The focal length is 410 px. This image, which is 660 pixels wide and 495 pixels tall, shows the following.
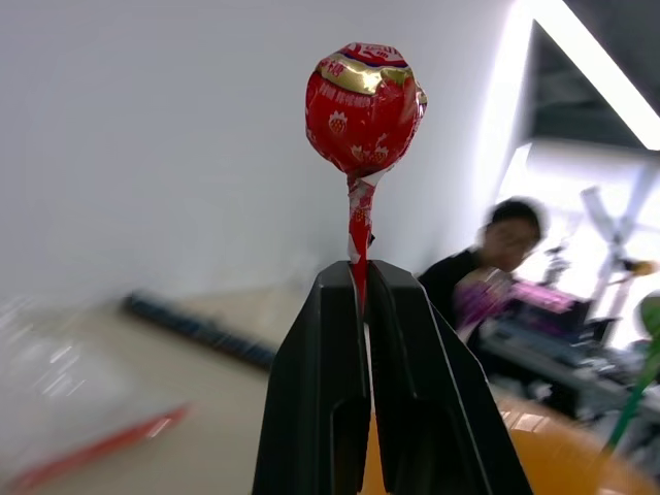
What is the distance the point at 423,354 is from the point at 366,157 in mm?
45

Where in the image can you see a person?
(494,258)

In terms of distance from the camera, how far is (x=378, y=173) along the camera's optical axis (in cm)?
9.2

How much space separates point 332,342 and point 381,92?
55 mm

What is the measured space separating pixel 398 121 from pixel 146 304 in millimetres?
592

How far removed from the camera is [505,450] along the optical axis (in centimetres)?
5.6

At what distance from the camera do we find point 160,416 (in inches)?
14.62

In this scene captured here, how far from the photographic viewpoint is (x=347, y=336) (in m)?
0.07

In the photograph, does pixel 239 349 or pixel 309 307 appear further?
pixel 239 349

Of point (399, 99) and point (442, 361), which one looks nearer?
point (442, 361)

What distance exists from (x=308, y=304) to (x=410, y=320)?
0.74 inches

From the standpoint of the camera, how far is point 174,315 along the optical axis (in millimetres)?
591

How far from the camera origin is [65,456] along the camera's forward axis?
299 mm

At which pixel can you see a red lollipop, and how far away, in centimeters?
[363,108], 8.7 centimeters

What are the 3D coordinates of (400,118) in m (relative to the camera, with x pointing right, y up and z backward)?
(0.015, 0.028, -0.087)

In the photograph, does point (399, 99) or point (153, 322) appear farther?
point (153, 322)

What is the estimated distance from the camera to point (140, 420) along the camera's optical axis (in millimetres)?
356

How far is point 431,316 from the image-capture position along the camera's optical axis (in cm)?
7.1

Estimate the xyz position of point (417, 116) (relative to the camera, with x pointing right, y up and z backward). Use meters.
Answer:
(0.020, 0.030, -0.091)
